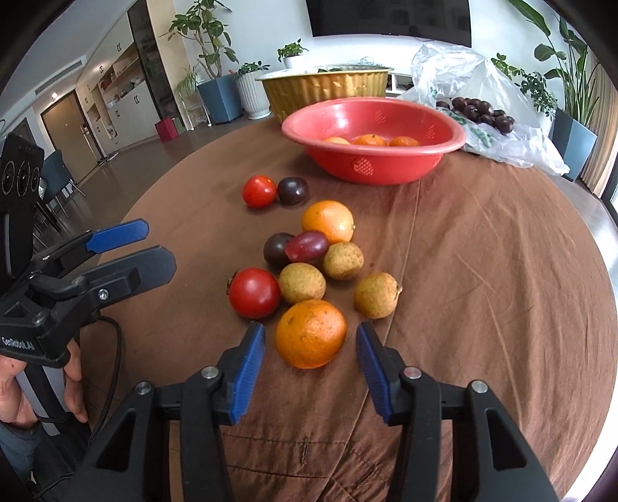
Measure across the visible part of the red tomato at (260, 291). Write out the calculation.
True size ≈ 3.1 cm
Endpoints: (229, 299), (279, 287)
Size in the image = √((279 - 229)² + (299 - 287)²) = 51 px
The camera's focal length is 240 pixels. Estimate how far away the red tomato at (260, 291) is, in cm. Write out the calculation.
Distance from the camera = focal length × true size / size in the image = 240 × 3.1 / 51 = 14.6 cm
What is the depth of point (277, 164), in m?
0.27
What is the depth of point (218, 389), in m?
0.07
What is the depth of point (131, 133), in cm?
259.1
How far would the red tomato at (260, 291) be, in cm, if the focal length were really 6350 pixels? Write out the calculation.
Distance from the camera = focal length × true size / size in the image = 6350 × 3.1 / 51 = 386.0 cm
